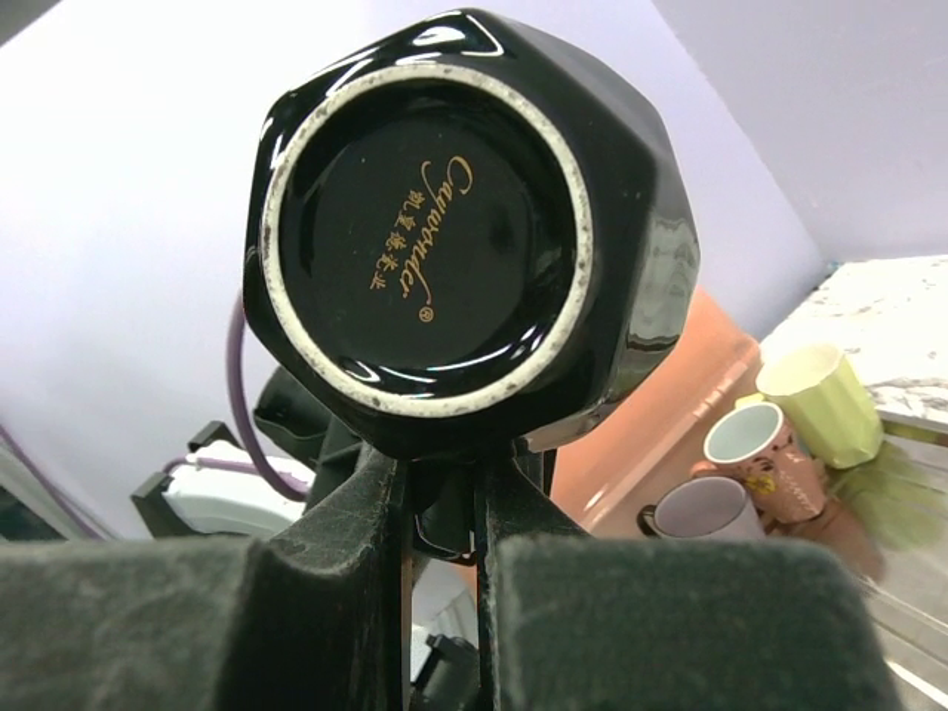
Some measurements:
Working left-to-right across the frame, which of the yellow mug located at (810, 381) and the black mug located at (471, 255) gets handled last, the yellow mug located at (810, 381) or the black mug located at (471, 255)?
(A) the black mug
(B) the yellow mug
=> B
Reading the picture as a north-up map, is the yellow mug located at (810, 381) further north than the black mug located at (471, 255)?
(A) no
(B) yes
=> A
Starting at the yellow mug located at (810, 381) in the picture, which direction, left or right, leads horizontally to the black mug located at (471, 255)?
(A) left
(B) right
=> A
